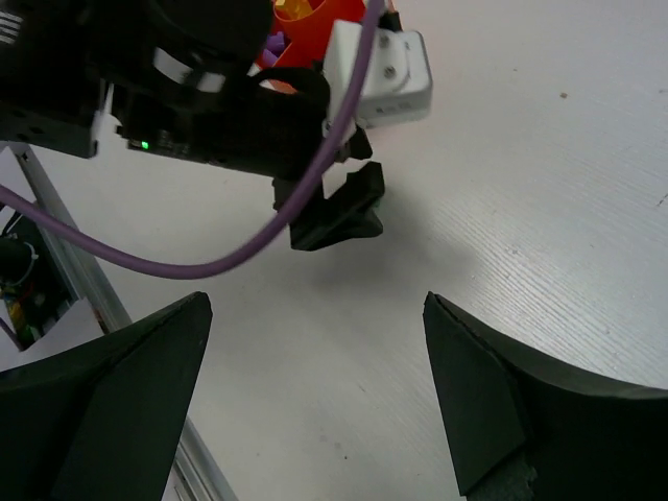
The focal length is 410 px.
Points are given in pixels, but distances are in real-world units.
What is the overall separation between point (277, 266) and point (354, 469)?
0.688 ft

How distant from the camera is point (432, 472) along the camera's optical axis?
321mm

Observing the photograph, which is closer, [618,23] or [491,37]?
[618,23]

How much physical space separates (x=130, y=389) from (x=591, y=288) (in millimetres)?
337

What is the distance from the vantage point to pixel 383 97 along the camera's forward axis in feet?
0.690

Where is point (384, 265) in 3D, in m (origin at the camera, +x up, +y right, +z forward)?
(-0.008, 0.048, 0.392)

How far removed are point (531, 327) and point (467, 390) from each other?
25.8cm

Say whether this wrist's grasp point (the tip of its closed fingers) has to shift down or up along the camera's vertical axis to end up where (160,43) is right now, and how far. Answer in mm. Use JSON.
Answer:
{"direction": "up", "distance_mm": 109}

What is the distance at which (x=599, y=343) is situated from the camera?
1.001ft

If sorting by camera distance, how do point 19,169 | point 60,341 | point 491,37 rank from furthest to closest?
point 19,169 → point 60,341 → point 491,37

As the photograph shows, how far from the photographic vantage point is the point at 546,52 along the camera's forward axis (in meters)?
0.395

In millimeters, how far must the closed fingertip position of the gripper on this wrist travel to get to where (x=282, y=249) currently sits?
300

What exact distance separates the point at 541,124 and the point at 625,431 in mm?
389

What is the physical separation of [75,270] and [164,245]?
0.161 metres

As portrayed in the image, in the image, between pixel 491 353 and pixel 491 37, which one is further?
pixel 491 37

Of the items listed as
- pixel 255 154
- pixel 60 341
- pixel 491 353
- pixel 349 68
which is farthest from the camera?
pixel 60 341

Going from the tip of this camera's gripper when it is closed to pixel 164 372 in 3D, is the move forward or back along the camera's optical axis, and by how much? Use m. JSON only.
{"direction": "back", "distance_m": 0.041}

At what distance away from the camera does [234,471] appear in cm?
38.6

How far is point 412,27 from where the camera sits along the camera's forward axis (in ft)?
1.543

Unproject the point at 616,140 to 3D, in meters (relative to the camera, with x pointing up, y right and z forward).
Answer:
(0.099, 0.241, 0.345)

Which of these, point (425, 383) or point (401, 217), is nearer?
point (425, 383)

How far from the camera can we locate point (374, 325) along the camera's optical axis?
37.8 cm

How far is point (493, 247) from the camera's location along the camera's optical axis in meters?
0.358

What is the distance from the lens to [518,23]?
0.417 meters

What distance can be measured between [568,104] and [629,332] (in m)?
0.208

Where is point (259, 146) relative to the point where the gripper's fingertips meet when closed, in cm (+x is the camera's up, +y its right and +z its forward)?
(8.5, -4.0, 10.6)

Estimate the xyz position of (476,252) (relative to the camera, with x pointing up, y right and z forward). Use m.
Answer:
(0.004, 0.126, 0.362)
